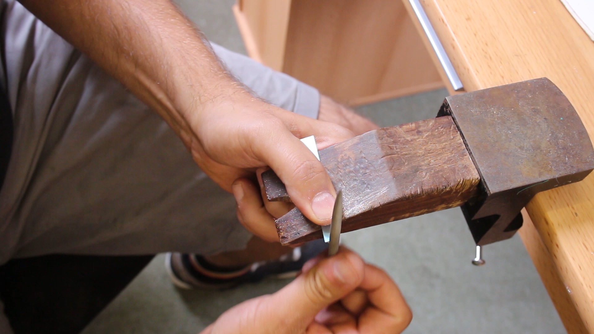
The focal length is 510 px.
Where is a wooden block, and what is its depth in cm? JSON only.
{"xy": [391, 177], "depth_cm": 31.3}
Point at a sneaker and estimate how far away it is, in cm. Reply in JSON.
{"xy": [236, 276], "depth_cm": 69.9}
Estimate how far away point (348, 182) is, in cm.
32.2
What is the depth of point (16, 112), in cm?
40.2
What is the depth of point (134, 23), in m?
0.426
